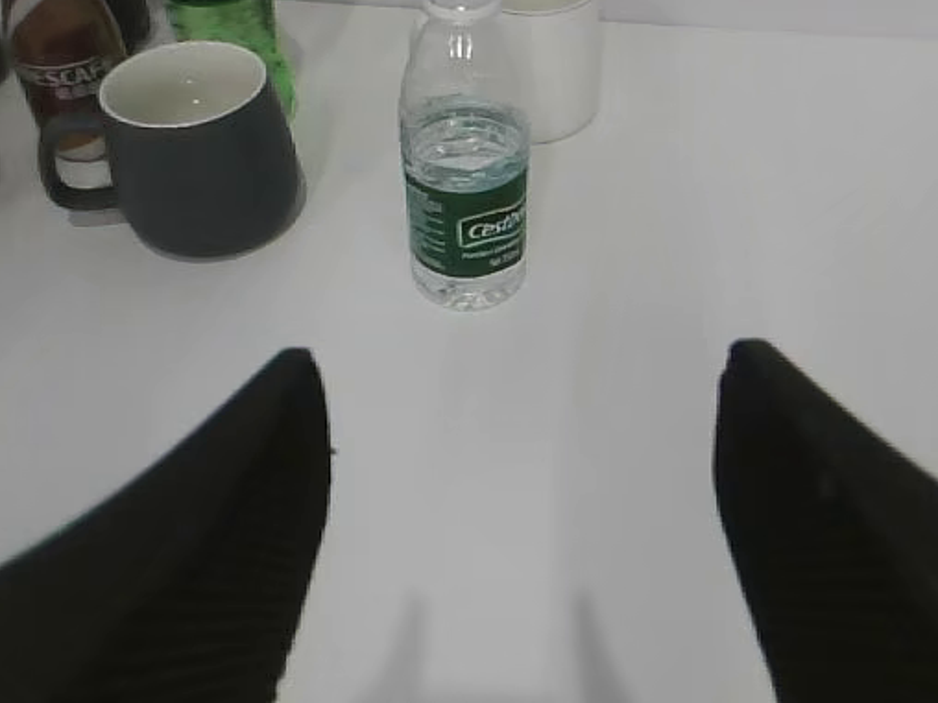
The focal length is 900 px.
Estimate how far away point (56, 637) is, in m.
0.063
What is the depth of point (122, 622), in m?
0.065
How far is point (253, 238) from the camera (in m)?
0.456
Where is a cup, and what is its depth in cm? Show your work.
Location: (192, 126)
Edges: (51, 196), (285, 123)
Apparent span = sqrt((285 - 51)^2 + (196 - 123)^2) = 245 px
Actual span: about 12.1 cm
Distance from the camera = focal length * actual span / apparent span = 900 * 12.1 / 245 = 44.4 cm
